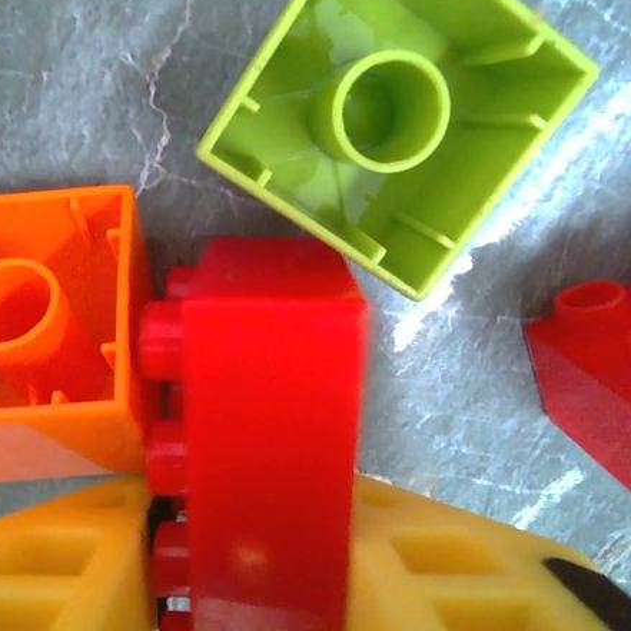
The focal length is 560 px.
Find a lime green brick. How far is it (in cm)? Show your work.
Pixel: (405, 86)
Edges: (280, 21), (515, 176)
Span in pixels = √((515 - 280)² + (176 - 21)²) = 282 px
Real span ≈ 3.1 cm
Distance = focal length × real span / span in pixels = 560 × 3.1 / 282 = 6.2 cm
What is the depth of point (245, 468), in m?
0.063
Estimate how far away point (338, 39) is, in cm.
7.6
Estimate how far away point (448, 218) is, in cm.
6.7
